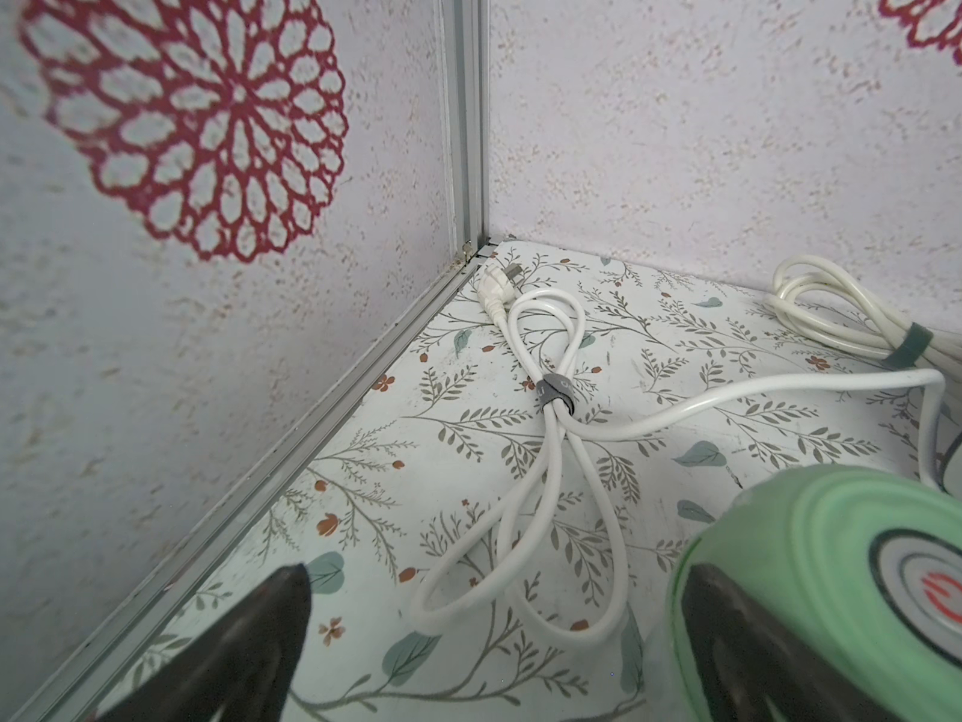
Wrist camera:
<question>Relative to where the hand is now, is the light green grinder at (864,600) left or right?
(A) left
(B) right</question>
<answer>B</answer>
